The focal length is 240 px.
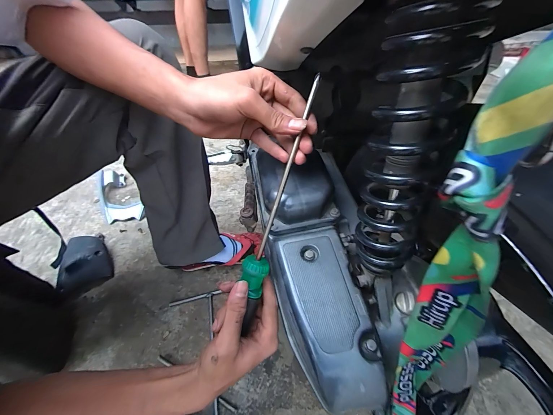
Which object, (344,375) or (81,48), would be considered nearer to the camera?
(344,375)

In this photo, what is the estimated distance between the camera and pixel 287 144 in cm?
25.2

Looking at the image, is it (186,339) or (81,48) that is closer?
(81,48)

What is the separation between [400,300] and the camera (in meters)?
0.258

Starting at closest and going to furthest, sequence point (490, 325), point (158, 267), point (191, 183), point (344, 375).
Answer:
point (344, 375) → point (490, 325) → point (191, 183) → point (158, 267)

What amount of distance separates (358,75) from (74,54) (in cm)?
32.4

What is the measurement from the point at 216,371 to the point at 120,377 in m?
0.126

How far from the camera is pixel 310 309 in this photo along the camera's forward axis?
0.731 feet

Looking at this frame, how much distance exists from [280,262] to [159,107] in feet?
0.682

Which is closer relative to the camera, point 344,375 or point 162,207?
point 344,375

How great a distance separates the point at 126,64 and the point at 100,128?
156 millimetres

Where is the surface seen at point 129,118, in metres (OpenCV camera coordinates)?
(-0.225, -0.136, 0.361)

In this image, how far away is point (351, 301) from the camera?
224 millimetres

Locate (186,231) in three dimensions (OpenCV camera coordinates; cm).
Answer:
(-20.5, 5.6, 53.7)

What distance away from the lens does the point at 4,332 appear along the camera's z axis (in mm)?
498

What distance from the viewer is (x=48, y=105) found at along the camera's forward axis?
314 millimetres

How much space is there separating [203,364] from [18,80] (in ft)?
1.391

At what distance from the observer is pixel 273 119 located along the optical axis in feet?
0.744

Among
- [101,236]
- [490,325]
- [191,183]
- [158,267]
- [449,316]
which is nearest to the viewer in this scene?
[449,316]

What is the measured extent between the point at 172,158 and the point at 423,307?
423mm

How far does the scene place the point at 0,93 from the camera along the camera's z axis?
0.298m

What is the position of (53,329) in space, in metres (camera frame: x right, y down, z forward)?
(-0.504, 0.274, 0.532)

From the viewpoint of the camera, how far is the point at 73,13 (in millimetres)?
260
